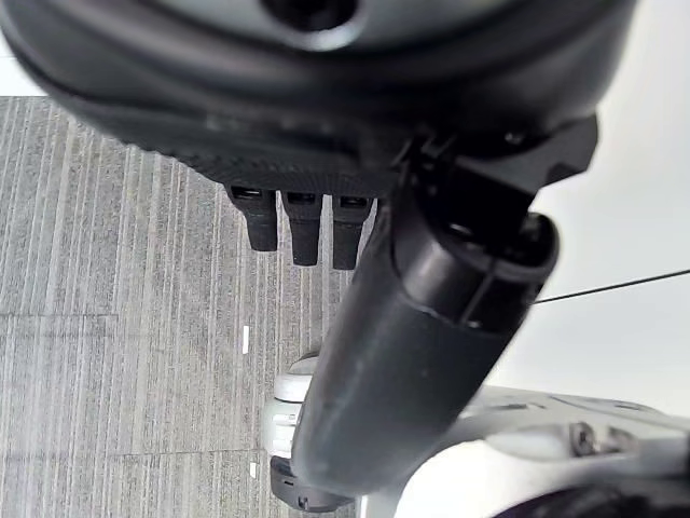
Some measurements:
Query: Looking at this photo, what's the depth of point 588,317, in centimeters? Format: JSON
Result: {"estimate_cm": 33}
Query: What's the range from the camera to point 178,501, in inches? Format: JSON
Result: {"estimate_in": 22}
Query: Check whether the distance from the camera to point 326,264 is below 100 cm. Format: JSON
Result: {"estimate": true}
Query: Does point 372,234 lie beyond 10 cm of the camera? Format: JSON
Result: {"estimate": false}
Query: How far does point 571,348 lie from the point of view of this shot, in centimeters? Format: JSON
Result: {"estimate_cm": 36}
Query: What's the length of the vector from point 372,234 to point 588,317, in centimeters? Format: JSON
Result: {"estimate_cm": 36}
